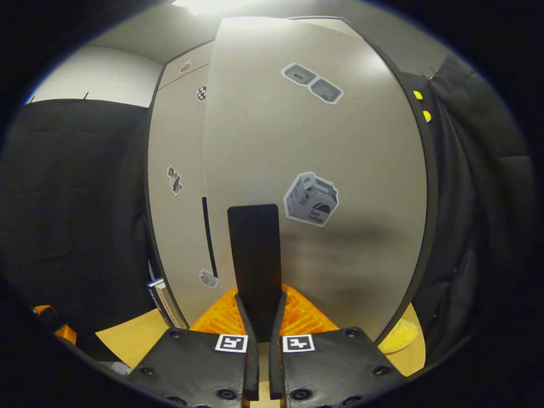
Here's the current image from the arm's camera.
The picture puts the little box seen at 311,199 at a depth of 15.4 centimeters.
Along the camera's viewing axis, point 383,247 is 14.3 centimeters out.
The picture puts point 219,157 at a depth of 17.3 centimeters.
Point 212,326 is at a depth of 8.2 centimeters.
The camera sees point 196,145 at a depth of 17.9 centimeters.
